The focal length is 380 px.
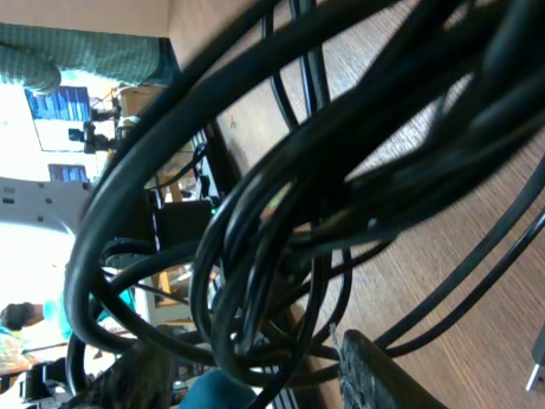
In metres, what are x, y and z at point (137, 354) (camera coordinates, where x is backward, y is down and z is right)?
(-0.074, 0.029, -0.027)

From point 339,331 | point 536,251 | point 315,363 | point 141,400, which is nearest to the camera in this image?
point 141,400

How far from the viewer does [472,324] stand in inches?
6.78

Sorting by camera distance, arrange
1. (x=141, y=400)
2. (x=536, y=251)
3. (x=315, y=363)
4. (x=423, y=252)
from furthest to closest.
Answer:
(x=315, y=363)
(x=423, y=252)
(x=536, y=251)
(x=141, y=400)

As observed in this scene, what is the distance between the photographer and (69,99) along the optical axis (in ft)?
6.67

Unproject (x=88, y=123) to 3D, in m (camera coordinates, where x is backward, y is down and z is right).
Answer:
(-2.074, -0.446, -1.017)

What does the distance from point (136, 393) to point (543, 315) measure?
146 millimetres

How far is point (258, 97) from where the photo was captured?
38.3 cm

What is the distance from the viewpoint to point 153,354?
0.254 ft

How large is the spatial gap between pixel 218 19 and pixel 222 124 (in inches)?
5.19

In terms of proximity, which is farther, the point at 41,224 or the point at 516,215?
the point at 41,224

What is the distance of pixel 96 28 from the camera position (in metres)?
0.76

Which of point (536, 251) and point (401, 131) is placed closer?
point (536, 251)

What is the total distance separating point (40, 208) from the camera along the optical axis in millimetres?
314

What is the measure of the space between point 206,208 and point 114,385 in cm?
36.0

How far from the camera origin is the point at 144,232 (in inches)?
14.70

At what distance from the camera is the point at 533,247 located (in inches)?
5.72

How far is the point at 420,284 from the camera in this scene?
0.653 ft

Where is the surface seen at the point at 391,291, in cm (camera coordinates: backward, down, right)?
(-22.0, 4.9, 6.8)

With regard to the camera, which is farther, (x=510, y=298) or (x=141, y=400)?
(x=510, y=298)

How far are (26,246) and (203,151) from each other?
0.762ft

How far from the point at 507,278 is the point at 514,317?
15 mm

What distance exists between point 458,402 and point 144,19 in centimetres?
84.6
